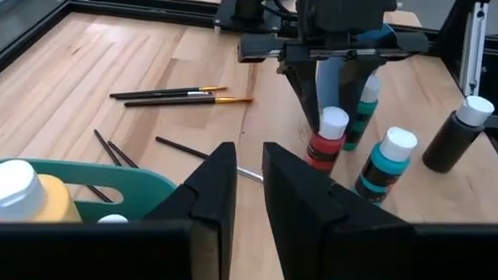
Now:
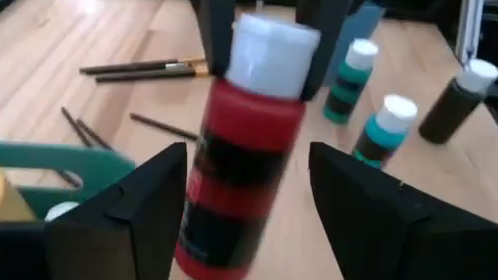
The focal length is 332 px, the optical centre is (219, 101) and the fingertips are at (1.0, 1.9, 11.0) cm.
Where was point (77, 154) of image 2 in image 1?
[119, 172]
